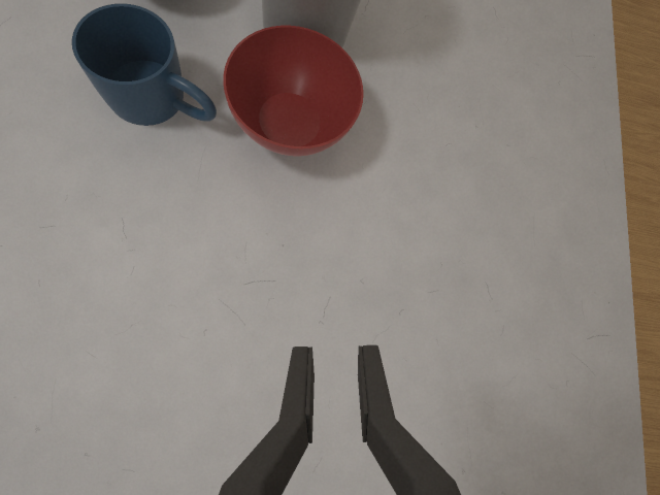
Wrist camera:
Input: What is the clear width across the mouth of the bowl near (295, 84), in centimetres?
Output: 11.9
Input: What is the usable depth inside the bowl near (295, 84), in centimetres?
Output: 5.6
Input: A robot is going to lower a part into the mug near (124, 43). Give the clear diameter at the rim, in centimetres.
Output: 7.1
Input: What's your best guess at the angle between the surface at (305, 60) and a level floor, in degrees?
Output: 62
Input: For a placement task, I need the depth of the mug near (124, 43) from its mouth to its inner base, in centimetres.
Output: 6.1
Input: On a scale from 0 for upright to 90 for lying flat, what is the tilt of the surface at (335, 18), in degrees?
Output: 3
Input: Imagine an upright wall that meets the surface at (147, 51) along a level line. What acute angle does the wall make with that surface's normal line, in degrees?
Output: 85
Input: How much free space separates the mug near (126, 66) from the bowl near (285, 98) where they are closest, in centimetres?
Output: 1.2
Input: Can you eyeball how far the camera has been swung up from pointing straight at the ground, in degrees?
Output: 18
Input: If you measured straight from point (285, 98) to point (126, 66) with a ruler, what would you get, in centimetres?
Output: 15.3
